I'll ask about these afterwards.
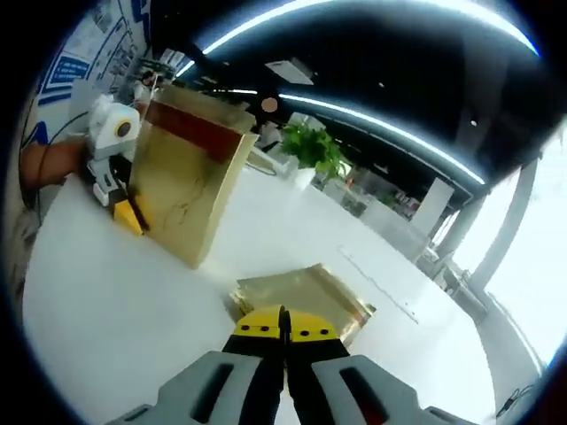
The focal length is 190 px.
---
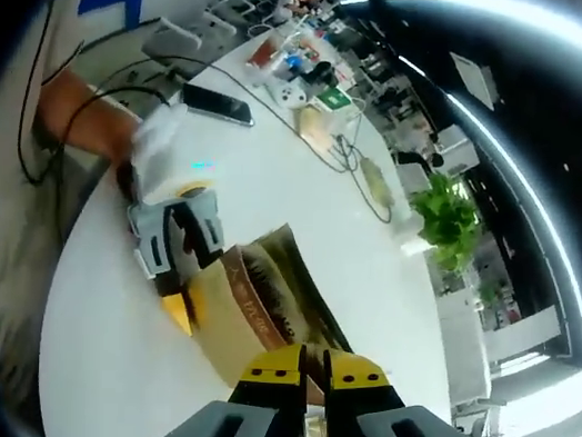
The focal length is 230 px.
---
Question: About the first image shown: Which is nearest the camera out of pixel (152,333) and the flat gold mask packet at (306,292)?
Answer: Pixel (152,333)

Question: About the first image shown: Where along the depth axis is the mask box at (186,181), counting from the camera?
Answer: Approximately 151 mm

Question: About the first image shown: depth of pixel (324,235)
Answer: Approximately 503 mm

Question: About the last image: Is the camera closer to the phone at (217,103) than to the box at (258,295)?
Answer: No

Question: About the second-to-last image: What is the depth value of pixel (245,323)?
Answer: Approximately 85 mm

